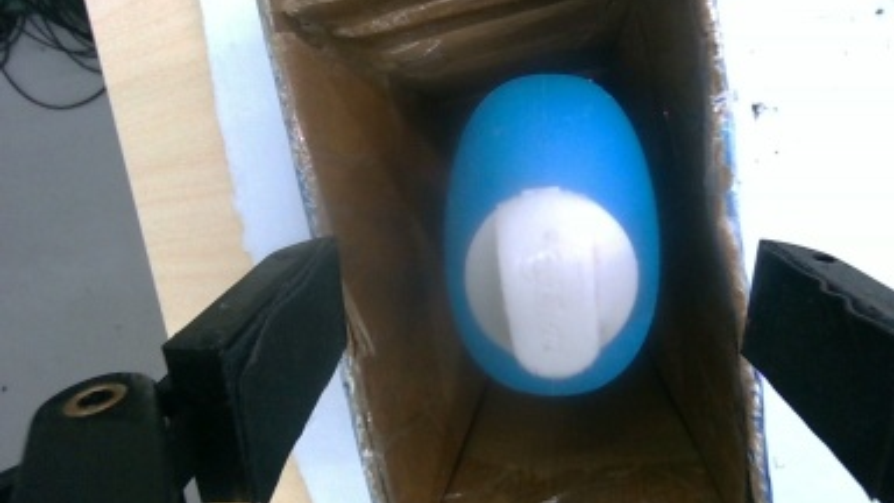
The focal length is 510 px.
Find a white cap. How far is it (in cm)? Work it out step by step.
Location: (550, 257)
Edge pixels: (485, 220), (615, 332)
Size in the image = sqrt((615 - 485)**2 + (332 - 220)**2) = 172 px
Real size ~ 3.1 cm
Depth = focal length * real size / size in the image = 510 * 3.1 / 172 = 9.2 cm
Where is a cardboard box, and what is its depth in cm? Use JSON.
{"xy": [406, 26], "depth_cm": 16.3}
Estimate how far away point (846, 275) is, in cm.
7.7
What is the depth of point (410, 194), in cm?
19.8
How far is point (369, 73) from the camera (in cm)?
17.6
